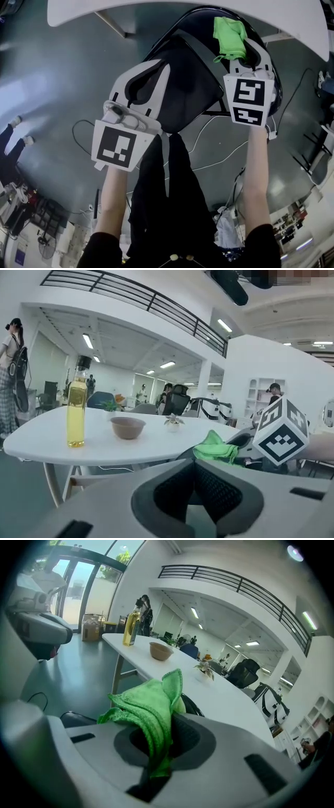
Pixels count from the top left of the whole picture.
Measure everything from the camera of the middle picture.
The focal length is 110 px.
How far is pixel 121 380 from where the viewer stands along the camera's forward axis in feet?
18.680

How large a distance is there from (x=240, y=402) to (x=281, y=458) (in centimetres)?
313.1

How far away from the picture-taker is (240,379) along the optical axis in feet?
8.837

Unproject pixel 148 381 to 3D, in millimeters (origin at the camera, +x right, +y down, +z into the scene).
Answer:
(-983, -1193, 5762)

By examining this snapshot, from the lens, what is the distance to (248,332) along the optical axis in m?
3.893

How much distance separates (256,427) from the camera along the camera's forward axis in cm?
16.6

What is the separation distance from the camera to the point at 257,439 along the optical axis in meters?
0.118

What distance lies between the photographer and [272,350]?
1.841 m

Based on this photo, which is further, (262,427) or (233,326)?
(233,326)

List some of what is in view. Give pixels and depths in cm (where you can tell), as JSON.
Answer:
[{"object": "brown bowl", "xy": [126, 428], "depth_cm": 30.9}, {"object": "person", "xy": [9, 379]}, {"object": "cloth", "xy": [215, 446], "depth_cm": 22.4}, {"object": "small plant", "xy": [173, 419], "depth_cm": 45.5}, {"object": "yellow bottle", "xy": [76, 415]}]

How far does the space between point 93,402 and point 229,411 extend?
304.5 centimetres

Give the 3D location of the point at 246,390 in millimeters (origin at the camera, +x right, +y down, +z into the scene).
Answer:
(2114, -400, 2399)

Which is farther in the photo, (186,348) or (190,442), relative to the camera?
(186,348)

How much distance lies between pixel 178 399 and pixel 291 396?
2594 mm

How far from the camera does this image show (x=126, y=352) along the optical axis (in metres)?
4.162

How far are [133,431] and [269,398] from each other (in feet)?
9.724

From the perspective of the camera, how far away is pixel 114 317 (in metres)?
1.843

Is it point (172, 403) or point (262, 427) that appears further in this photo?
point (172, 403)
